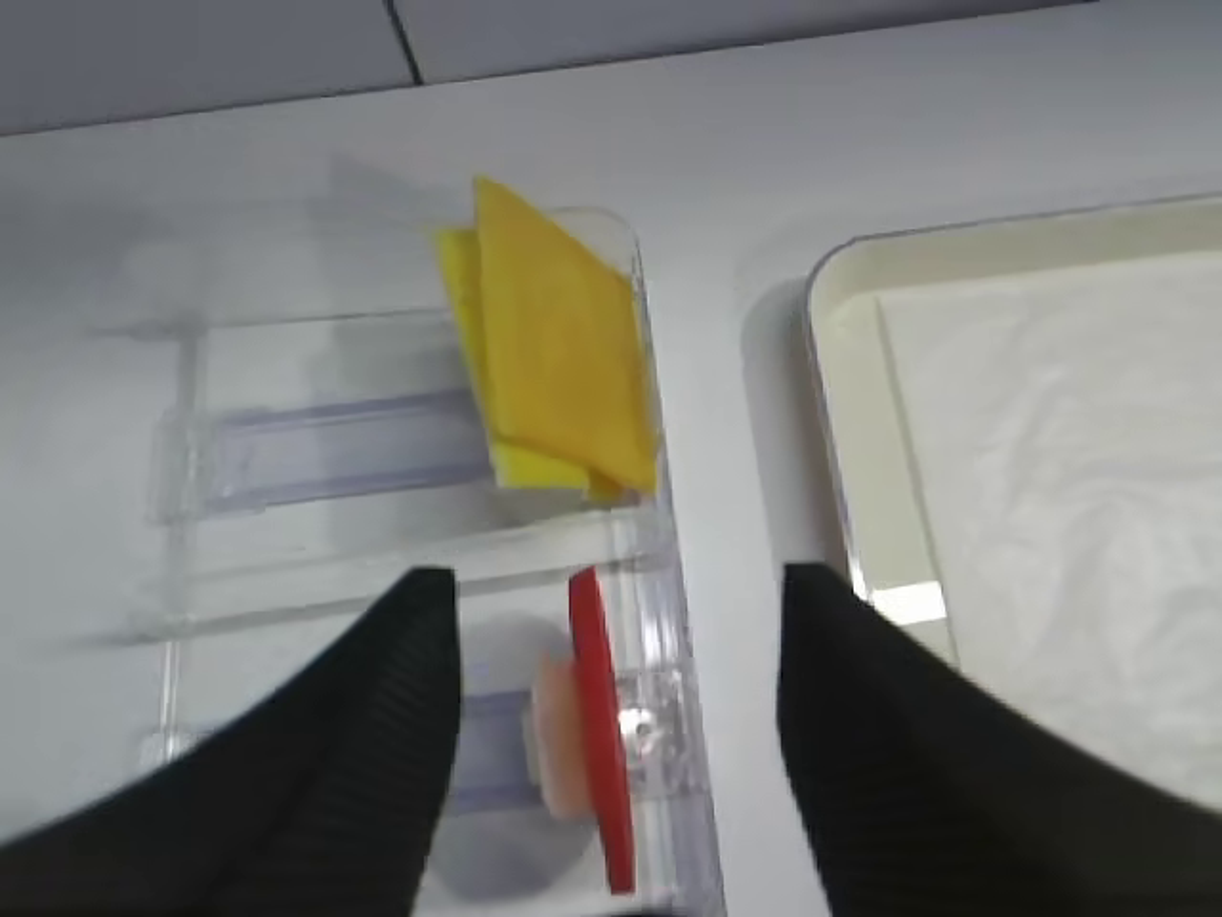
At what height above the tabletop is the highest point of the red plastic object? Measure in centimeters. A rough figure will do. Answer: 7
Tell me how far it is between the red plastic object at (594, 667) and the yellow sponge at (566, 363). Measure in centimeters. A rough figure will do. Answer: 9
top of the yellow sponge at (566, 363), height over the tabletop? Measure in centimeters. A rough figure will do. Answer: 9
